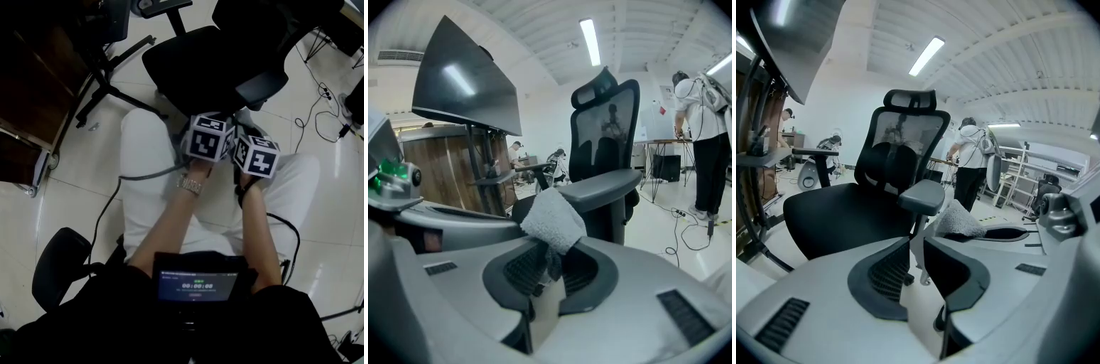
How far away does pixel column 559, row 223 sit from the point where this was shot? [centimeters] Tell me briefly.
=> I'd say 8.9 centimeters.
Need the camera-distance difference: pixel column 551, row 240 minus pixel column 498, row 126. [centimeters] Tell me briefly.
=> Approximately -74.7 centimeters.
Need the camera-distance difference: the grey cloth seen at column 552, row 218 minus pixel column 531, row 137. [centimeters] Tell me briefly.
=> About -318.1 centimeters.
